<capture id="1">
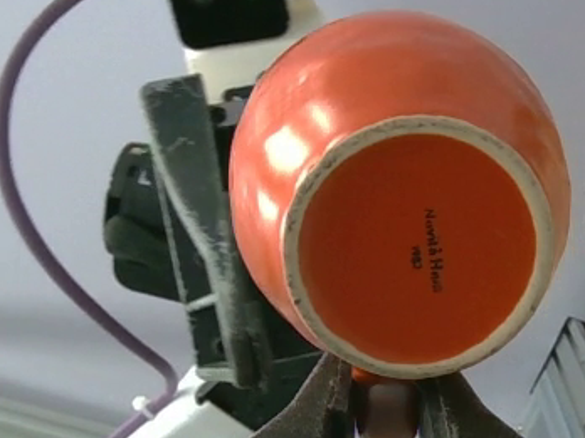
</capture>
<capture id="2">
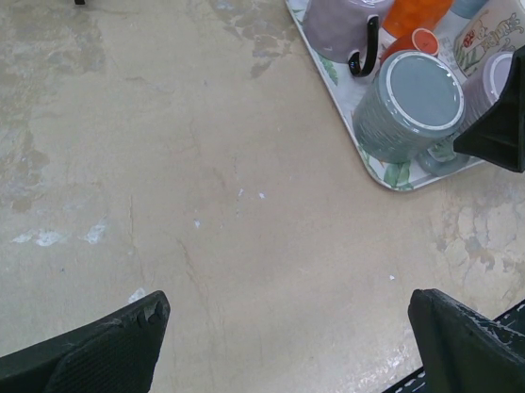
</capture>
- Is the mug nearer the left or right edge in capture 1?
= right
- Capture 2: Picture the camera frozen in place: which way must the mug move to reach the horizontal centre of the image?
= left
